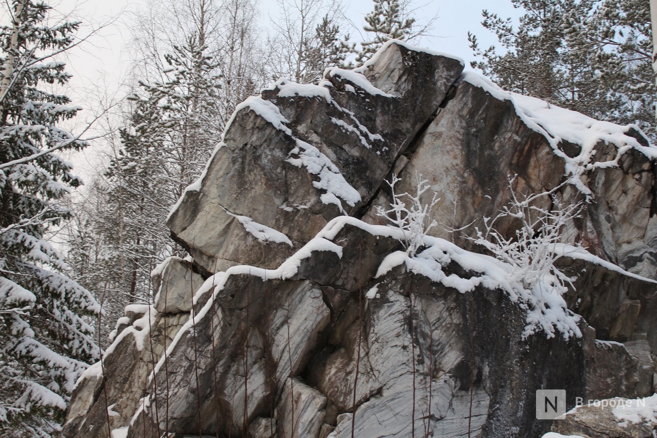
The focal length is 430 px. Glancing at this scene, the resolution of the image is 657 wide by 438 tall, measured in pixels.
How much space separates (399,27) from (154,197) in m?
9.81

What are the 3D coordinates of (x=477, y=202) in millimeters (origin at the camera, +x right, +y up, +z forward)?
(2830, 308, 8117)

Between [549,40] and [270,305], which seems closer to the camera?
[270,305]

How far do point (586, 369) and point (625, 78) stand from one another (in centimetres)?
954

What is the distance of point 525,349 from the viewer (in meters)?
5.18

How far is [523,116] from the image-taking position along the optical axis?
845 centimetres

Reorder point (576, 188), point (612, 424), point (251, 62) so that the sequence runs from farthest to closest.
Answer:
point (251, 62), point (576, 188), point (612, 424)

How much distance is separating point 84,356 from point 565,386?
8.05m

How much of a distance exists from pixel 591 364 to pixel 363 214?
411 cm

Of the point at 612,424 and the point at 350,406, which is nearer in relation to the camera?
the point at 612,424

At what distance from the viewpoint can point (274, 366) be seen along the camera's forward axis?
16.0 feet

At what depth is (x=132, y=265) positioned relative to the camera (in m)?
13.5

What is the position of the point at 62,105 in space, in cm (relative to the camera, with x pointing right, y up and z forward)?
(-504, 214, 806)

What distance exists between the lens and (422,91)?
333 inches

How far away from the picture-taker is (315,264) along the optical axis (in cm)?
516

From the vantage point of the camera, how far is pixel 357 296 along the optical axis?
5238 millimetres

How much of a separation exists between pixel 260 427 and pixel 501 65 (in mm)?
15005

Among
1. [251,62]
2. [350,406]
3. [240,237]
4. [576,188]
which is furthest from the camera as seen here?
[251,62]

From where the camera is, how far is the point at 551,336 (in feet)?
17.6

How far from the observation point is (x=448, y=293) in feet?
16.9

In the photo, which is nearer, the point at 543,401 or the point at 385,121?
the point at 543,401

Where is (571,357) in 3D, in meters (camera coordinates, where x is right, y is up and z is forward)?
(3.14, -1.79, 5.50)

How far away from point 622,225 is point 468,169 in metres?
3.50
